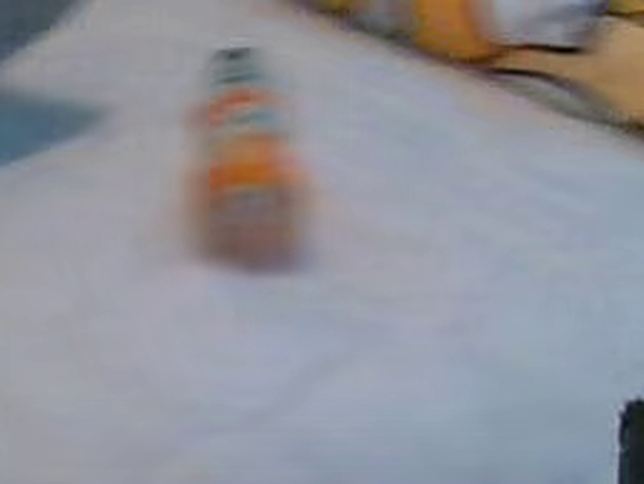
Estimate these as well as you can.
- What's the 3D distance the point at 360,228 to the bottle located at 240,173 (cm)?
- I get 8.3 cm.
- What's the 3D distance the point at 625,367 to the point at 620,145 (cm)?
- I get 19.4 cm.
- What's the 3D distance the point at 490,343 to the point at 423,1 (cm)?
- I get 32.4 cm.
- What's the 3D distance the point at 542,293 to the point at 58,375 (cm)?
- I get 23.5 cm.
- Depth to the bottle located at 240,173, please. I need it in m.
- Approximately 0.494 m.
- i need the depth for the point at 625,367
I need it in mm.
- Estimated at 476 mm.
